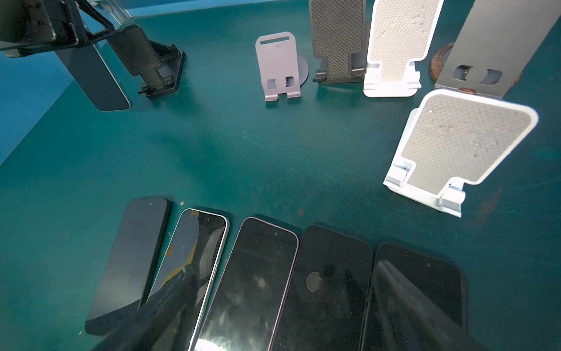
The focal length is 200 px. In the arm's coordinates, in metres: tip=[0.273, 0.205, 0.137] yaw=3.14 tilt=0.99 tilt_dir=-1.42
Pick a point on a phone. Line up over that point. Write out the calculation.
Phone: pixel (246, 306)
Spot straight below the gripper: (308, 276)
Gap right in the picture ≈ -0.065 m
Gap up in the picture ≈ -0.024 m
Picture right, in the arm's axes = (cos(yaw), sin(yaw)) = (cos(3.14), sin(3.14)) = (-1.000, 0.002)
Picture up, in the arm's axes = (-sin(yaw), cos(yaw)) = (-0.002, -1.000)
Move = gap right × picture right + gap up × picture up = -0.065 × (-1.000, 0.002) + (-0.024) × (-0.002, -1.000) = (0.065, 0.024) m
New position = tip + move = (0.273, 0.205) + (0.065, 0.024) = (0.338, 0.229) m
Distance to move = √(0.065² + 0.024²) = 0.069 m
Lined up before moving (within 0.02 m)? 0.069 ≥ 0.02, so no
